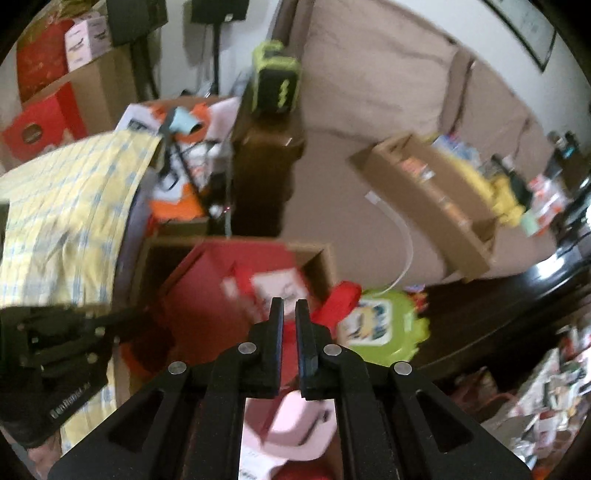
Give the 3D distance separating the spot at (101, 237) and the spot at (445, 116). (in cm) 107 cm.
what is distance of the spot at (218, 216) to the camera
(in cm) 42 cm.
Work out whether the spot at (101, 237) or the spot at (445, 116) is the more distant one. The spot at (445, 116).
How far would I have to move to get from the spot at (249, 212) to the spot at (325, 112) in a straight line, in cm? 40 cm.
Compute the depth of the spot at (381, 193) in camera coordinates. (in cm) 48 cm.
Report the depth value at the spot at (325, 112). (in cm) 55 cm.
